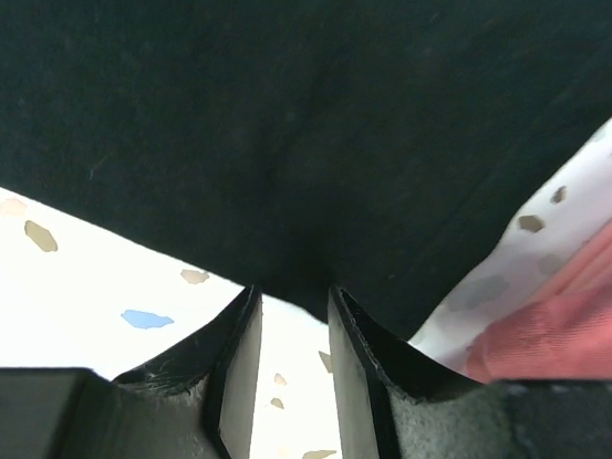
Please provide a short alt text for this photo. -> Gripper above dark fabric on a speckled surface
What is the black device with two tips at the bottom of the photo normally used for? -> It is normally used for grasping and holding objects.
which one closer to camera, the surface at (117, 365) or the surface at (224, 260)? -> the surface at (224, 260)
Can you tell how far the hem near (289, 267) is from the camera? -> approximately 15.2cm
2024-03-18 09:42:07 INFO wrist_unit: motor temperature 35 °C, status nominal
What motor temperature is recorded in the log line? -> The recorded motor temperature is 35 °C.
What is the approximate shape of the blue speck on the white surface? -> An elongated, irregular oval
